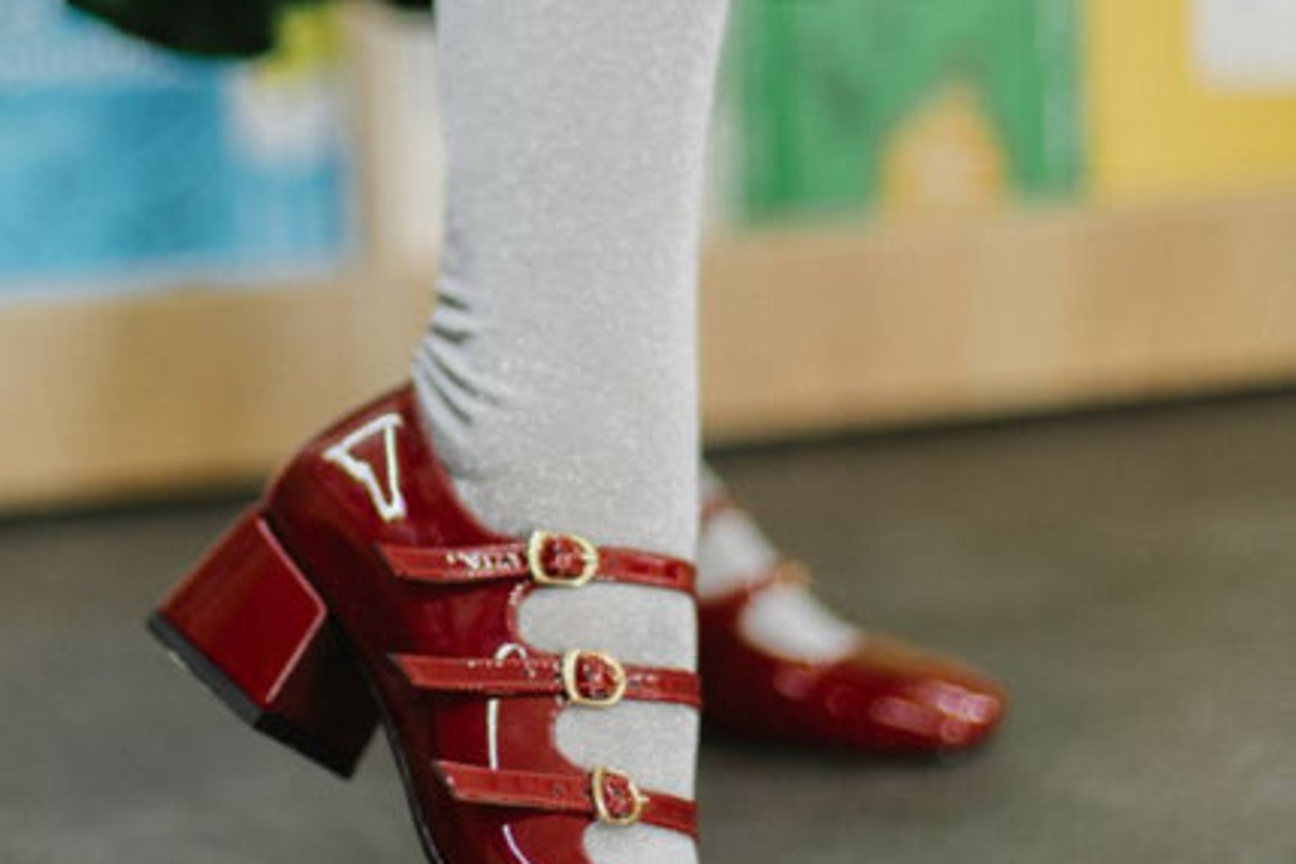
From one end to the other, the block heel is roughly 72 mm.
